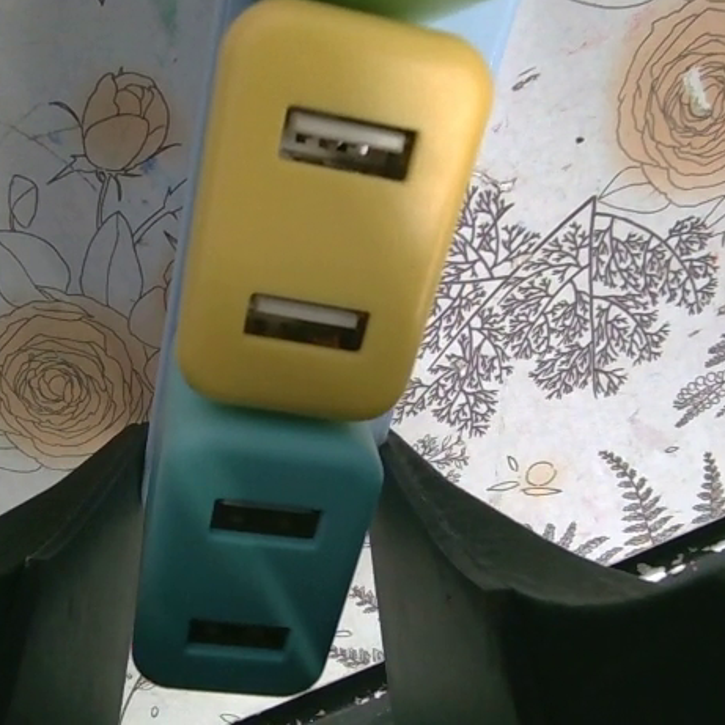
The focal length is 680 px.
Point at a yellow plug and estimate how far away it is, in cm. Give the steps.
Pixel: (349, 110)
Endpoints: (285, 411), (368, 14)
Size in pixels = √((368 - 285)² + (411 - 14)²) = 406 px
Physical size ≈ 4.0 cm
Distance from the camera = focal length · physical size / size in pixels = 680 · 4.0 / 406 = 6.7 cm
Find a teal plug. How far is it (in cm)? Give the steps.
Pixel: (266, 480)
Endpoints: (147, 521), (354, 568)
Size in pixels = √((354 - 147)² + (568 - 521)²) = 212 px
Physical size ≈ 2.7 cm
Distance from the camera = focal length · physical size / size in pixels = 680 · 2.7 / 212 = 8.7 cm
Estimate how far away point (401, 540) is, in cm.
10.2
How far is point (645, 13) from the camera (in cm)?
12.7
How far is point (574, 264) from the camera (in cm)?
14.6
